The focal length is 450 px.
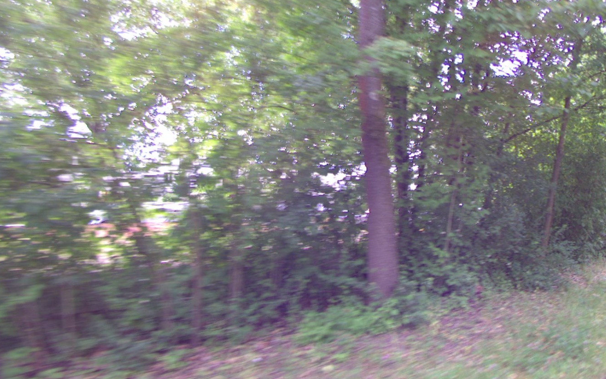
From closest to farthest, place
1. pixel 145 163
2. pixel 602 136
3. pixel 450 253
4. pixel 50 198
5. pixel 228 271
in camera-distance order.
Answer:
pixel 50 198 → pixel 145 163 → pixel 450 253 → pixel 228 271 → pixel 602 136

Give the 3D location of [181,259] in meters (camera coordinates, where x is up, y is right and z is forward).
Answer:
(-0.86, -1.53, 5.79)

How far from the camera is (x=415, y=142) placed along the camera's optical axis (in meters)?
6.93

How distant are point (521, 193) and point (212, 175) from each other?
602 cm

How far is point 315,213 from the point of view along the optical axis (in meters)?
5.60

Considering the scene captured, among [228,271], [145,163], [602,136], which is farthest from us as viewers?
[602,136]

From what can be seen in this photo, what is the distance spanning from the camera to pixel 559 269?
8.40m

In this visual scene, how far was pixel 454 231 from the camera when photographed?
5.80 m

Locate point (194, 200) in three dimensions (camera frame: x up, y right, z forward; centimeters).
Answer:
(-11, -108, 457)

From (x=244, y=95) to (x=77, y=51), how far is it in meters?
2.62

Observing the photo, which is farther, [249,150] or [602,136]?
[602,136]

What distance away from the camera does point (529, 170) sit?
8559 mm

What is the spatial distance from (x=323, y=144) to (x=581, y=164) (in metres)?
6.19

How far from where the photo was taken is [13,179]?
3500 mm

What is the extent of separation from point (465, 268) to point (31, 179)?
550cm

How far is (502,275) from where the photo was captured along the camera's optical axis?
6940 mm

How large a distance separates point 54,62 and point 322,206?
3285mm

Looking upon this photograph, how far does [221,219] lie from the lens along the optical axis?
16.3 ft

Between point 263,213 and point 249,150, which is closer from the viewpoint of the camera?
point 249,150

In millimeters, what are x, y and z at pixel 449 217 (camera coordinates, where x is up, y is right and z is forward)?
(-369, 2013, 6046)

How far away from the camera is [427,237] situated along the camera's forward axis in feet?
20.4

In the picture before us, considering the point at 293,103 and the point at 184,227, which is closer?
the point at 184,227

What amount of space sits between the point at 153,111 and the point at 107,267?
1.85 meters
